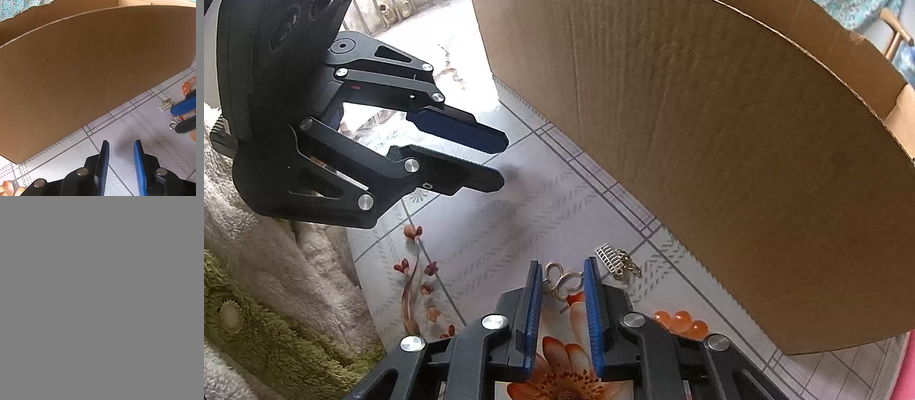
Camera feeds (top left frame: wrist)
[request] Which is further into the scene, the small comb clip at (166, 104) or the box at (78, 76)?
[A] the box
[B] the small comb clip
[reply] [B] the small comb clip
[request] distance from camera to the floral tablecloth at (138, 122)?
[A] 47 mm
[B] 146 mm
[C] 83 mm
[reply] [B] 146 mm
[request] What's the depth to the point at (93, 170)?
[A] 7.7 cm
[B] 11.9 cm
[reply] [A] 7.7 cm
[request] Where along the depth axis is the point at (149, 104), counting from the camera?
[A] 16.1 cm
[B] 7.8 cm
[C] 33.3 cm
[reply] [A] 16.1 cm
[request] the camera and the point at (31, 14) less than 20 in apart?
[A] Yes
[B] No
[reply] [A] Yes
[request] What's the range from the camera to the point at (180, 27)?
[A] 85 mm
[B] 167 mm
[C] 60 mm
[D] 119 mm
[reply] [D] 119 mm
